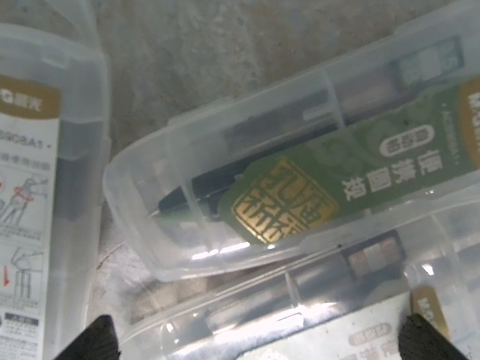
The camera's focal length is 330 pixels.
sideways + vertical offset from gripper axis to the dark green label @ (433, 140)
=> 1.8 inches to the right, 2.1 inches up
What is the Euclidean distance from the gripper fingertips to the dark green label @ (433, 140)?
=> around 2.8 inches
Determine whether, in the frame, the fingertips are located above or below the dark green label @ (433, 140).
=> below
